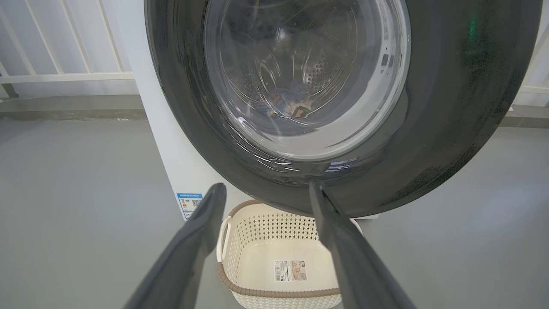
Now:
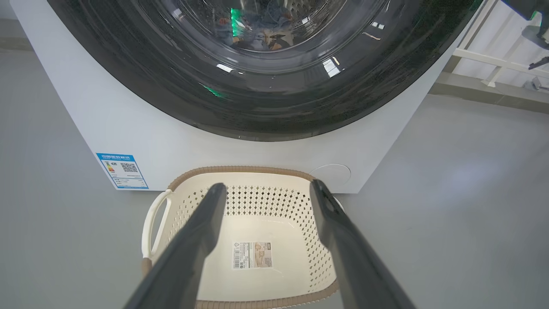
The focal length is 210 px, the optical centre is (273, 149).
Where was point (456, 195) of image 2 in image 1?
[475, 217]
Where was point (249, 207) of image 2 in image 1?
[285, 231]
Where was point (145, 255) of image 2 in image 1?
[219, 260]
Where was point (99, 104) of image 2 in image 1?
[185, 160]
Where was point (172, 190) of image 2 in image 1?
[231, 217]
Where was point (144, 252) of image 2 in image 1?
[218, 258]
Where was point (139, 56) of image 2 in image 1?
[217, 131]
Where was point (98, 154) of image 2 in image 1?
[177, 194]
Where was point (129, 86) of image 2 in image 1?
[209, 148]
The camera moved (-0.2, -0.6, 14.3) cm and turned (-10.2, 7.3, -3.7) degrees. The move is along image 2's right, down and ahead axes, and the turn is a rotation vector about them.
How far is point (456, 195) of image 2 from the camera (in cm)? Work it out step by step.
Same point in image 1: (475, 217)
Lens distortion: too large to triangulate
Estimated depth ≈ 60.8 cm
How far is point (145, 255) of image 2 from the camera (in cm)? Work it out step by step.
Same point in image 1: (219, 260)
Lens distortion: small
Without the rotation = (219, 260) rotated by (10.2, -7.3, 3.7) degrees = (189, 215)
Disparity in x = 189 - 145 = 44 px
Pixels from centre = 189 - 273 = -84 px
Depth = (focal length * move right - pixels from centre * move ahead) / disparity = (210 * (-0.2) - (-84) * 14.3) / 44 = (-42 - (-1201.2)) / 44 = 1159.2 / 44 = 26.3 cm
